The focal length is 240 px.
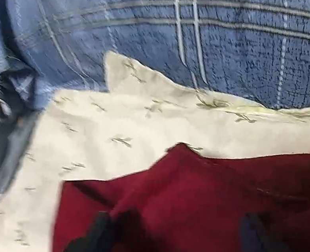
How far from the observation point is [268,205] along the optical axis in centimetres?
11.7

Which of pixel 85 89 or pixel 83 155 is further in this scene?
pixel 85 89

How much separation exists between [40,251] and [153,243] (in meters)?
0.093

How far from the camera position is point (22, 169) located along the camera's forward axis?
233mm

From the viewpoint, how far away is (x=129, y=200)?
134mm

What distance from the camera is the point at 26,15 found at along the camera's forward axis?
24.4 centimetres

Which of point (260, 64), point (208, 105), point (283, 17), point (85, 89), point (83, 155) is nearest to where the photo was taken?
point (283, 17)

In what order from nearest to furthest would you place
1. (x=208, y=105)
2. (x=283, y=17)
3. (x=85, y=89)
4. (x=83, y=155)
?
(x=283, y=17)
(x=208, y=105)
(x=83, y=155)
(x=85, y=89)

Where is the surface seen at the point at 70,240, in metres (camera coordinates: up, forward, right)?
(-0.068, 0.129, -0.053)

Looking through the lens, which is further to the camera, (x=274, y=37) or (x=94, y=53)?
(x=94, y=53)

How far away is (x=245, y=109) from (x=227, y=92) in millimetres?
26

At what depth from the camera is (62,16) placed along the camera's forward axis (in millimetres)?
217

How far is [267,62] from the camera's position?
16.3 centimetres

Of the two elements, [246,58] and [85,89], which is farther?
[85,89]

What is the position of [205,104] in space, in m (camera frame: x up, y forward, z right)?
(0.018, 0.188, 0.039)

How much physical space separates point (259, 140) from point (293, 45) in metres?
0.074

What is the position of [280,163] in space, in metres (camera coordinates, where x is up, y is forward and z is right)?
(-0.022, 0.136, 0.078)

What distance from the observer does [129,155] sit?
19.7cm

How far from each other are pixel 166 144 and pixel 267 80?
0.095 meters

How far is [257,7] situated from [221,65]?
57 mm

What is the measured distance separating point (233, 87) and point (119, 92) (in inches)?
3.99

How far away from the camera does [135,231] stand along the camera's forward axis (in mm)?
125

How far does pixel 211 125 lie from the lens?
0.579 ft
